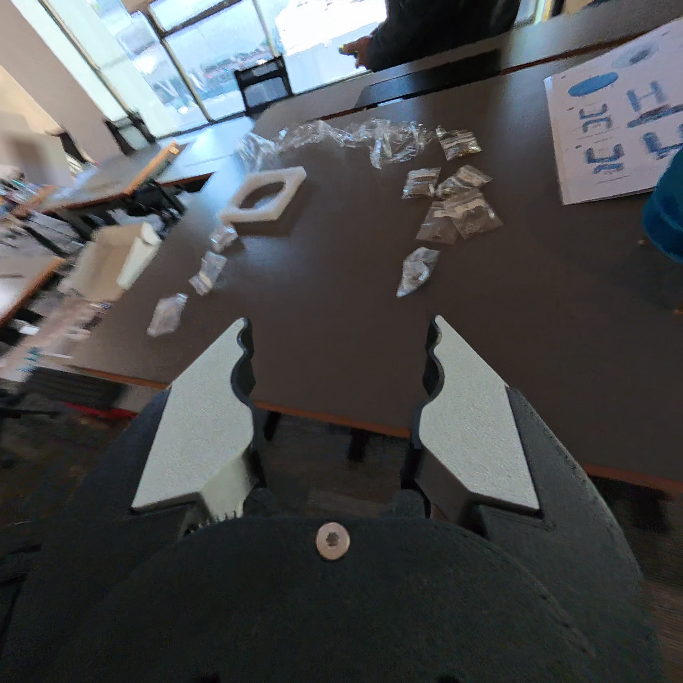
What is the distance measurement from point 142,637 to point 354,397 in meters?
0.205

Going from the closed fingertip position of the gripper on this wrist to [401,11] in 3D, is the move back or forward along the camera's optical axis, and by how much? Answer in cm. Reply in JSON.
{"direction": "forward", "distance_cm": 56.5}

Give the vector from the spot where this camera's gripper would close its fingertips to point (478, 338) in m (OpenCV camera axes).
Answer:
(0.114, 0.012, 0.083)

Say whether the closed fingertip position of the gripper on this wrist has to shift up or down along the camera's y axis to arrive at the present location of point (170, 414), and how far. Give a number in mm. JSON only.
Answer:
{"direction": "down", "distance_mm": 35}

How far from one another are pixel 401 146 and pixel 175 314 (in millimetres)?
404

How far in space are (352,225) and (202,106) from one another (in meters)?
4.626

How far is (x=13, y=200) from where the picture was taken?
110.96 inches

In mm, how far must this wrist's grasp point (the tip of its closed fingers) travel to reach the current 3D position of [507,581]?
122

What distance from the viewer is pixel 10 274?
1835 mm

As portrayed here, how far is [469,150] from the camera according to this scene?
370 millimetres

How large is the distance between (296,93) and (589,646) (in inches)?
172.37

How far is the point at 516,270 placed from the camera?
10.20 inches

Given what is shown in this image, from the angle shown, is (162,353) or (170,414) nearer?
(170,414)

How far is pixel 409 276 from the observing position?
272mm

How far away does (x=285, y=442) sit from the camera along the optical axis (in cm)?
148.8

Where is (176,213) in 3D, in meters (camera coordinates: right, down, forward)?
(-1.635, -1.269, 2.836)

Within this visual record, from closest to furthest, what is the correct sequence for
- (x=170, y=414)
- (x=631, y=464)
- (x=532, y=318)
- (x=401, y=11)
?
(x=170, y=414)
(x=631, y=464)
(x=532, y=318)
(x=401, y=11)

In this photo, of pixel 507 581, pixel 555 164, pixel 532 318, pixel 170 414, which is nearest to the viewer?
pixel 507 581

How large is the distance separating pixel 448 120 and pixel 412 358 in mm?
406

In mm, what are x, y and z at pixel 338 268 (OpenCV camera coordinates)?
(-3, -84, 331)

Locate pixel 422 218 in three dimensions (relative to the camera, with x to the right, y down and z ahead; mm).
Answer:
(94, -142, 333)

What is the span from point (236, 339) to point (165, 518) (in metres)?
0.066

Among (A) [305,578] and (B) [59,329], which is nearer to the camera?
(A) [305,578]

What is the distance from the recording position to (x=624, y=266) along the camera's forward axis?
230mm

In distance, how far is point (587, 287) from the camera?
23.0cm

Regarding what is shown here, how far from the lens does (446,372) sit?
94 mm

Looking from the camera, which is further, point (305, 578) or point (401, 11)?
point (401, 11)
